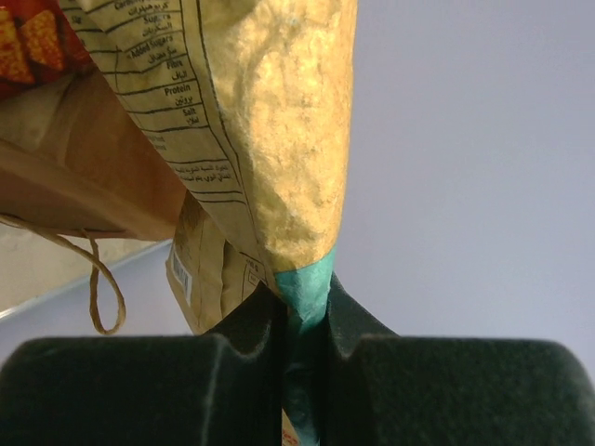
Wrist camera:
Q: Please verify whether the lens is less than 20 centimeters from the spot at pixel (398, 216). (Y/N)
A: N
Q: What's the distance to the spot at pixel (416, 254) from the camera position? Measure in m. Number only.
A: 0.584
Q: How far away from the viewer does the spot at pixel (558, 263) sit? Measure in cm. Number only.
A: 48.9
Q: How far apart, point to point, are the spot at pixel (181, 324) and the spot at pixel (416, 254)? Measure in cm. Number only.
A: 40.8
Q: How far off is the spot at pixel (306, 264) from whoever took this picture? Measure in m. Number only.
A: 0.086
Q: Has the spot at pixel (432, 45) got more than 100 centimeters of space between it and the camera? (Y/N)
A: N
